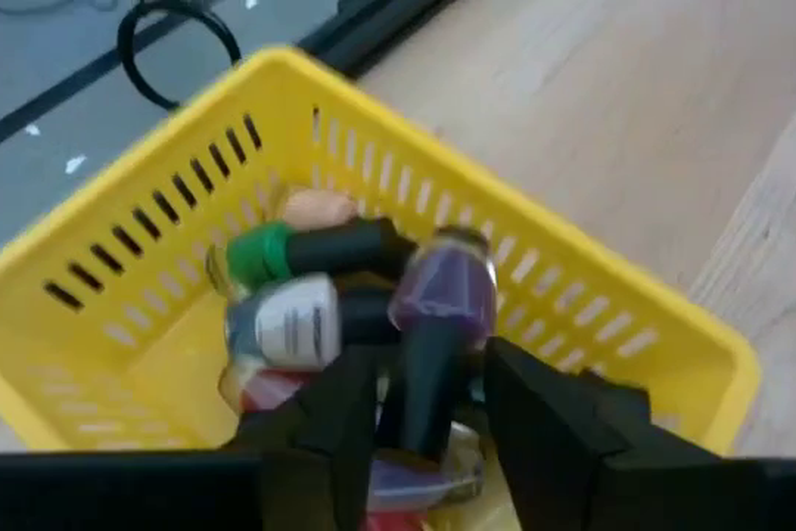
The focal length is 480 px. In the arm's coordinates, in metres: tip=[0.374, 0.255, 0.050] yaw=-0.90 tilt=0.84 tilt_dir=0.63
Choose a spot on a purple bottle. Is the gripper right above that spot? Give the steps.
Purple bottle: pixel (440, 309)
Spot straight below the gripper: (426, 359)
Error right in the picture ≈ 0.003 m
Error up in the picture ≈ 0.012 m
Picture right, in the arm's axes = (cos(yaw), sin(yaw)) = (cos(-0.90), sin(-0.90)) = (0.622, -0.783)
Picture up, in the arm's axes = (-sin(yaw), cos(yaw)) = (0.783, 0.622)
Move = error right × picture right + error up × picture up = 0.003 × (0.622, -0.783) + 0.012 × (0.783, 0.622) = (0.011, 0.005) m
Target = tip + move = (0.374, 0.255) + (0.011, 0.005) = (0.385, 0.260) m
Length of the move = √(0.011² + 0.005²) = 0.012 m
Lined up (within 0.02 m)? 0.012 < 0.02, so yes
